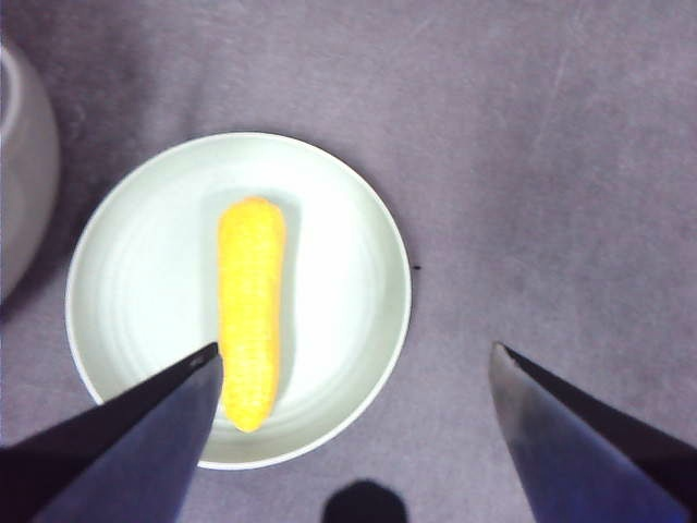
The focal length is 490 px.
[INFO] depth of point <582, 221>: 34.3 centimetres
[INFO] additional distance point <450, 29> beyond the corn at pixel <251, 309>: 9.2 centimetres
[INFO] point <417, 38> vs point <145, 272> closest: point <145, 272>
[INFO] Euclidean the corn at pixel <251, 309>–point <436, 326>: 12.2 centimetres
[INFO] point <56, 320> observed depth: 30.3 centimetres
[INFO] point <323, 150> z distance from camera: 33.8 centimetres
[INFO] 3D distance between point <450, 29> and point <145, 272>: 27.5 centimetres
